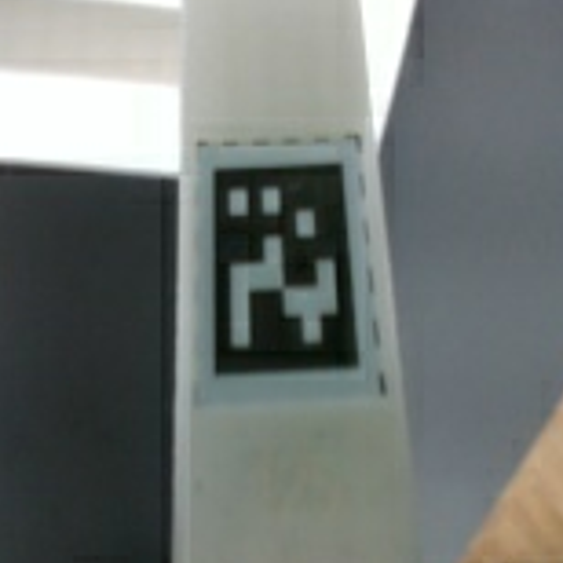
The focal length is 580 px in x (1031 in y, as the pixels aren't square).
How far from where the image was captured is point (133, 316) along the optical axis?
10.10 inches

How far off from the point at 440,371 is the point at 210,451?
0.24m

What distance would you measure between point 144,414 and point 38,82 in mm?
158

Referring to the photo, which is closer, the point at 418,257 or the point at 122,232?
the point at 122,232

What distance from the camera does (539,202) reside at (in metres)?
0.25

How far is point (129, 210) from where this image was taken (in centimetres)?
22.4

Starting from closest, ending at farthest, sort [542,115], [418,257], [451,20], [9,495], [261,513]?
[261,513]
[451,20]
[542,115]
[418,257]
[9,495]

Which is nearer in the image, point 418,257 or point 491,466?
point 418,257

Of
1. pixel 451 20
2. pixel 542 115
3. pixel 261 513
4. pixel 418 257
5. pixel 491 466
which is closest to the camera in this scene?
pixel 261 513

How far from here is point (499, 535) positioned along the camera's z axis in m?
2.33

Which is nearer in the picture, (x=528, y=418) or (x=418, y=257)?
(x=418, y=257)

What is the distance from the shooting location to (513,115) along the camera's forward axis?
8.67 inches

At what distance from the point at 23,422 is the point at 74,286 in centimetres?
7.5

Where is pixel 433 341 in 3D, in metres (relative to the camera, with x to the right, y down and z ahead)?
(0.075, 0.017, 0.289)

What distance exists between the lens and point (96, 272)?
24.0cm

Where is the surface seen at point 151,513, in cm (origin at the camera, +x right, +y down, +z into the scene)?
(-8.1, 8.1, 35.3)

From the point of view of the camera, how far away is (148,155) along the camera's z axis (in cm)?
17.0

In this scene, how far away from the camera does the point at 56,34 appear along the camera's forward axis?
0.514ft

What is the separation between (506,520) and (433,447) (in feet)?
7.00

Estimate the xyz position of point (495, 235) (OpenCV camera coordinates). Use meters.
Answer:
(0.091, -0.011, 0.253)

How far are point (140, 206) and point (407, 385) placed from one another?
154mm

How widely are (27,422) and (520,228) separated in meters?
0.24

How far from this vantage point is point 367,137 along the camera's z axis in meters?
0.09
